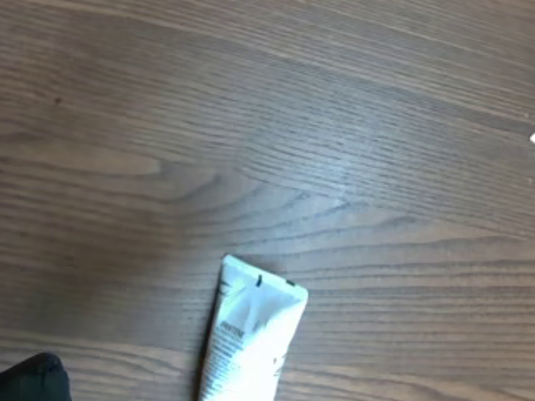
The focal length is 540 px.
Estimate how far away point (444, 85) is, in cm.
41.5
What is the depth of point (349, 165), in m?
0.395
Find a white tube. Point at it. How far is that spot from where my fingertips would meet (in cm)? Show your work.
Where the fingertips would meet: at (337, 386), depth ≈ 9.5 cm
White tube: at (260, 300), depth ≈ 33.6 cm
Ahead = object depth − fingertip depth = 33.6 − 9.5 = 24.1 cm
Right of the fingertips ≈ -5.0 cm
Down from the fingertips ≈ 3.2 cm
Total distance = √(ahead² + right² + down²) = √(24.1² + (-5.0)² + 3.2²) = 24.8 cm
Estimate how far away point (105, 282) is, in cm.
35.0
